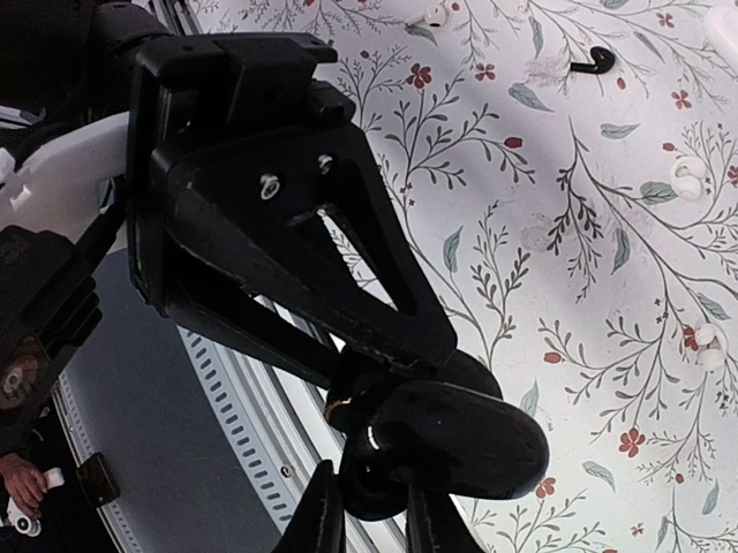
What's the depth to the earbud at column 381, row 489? 3.0 inches
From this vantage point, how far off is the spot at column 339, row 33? 10.9 inches
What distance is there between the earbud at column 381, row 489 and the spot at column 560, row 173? 8.1 inches
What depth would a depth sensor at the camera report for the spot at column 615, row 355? 7.8 inches
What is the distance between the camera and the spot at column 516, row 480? 3.1 inches
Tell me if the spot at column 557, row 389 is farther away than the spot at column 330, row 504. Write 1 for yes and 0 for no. 1
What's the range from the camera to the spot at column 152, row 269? 4.2 inches
